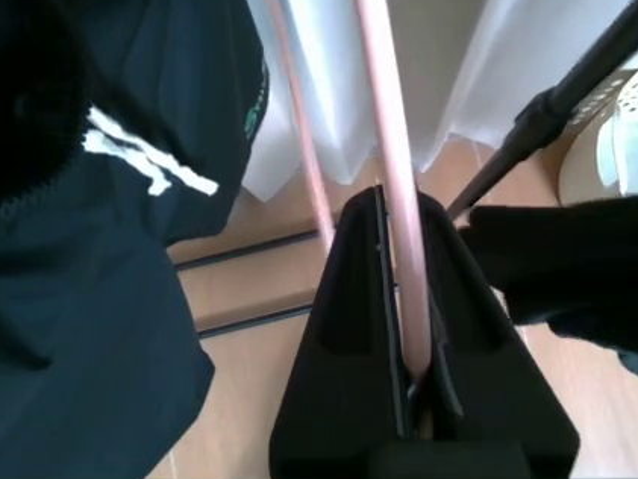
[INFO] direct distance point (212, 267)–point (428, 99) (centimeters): 66.9
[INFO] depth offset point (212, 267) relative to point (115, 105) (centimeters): 94.0
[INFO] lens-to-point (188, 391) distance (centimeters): 47.2
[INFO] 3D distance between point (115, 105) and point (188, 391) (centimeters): 30.0
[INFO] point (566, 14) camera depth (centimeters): 64.2
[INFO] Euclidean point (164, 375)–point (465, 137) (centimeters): 95.3
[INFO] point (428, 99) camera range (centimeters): 77.4
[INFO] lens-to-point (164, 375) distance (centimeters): 41.9
